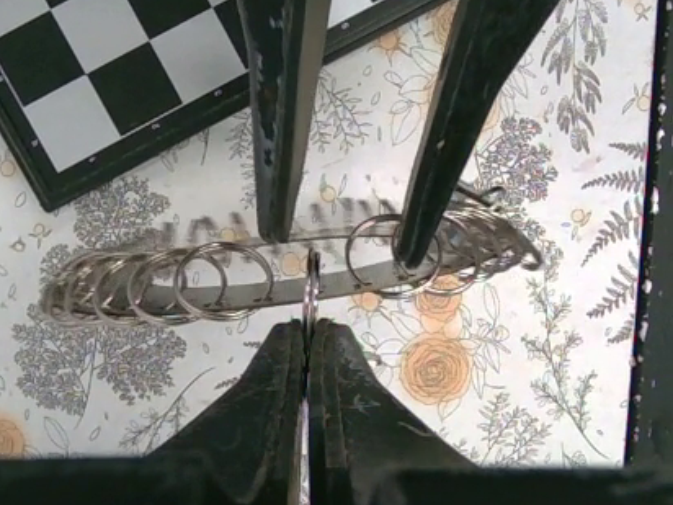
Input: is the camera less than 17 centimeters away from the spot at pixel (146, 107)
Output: No.
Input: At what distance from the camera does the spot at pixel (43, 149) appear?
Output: About 35 centimeters.
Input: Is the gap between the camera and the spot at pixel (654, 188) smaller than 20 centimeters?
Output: No.
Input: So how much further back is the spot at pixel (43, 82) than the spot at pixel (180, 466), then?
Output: About 31 centimeters.
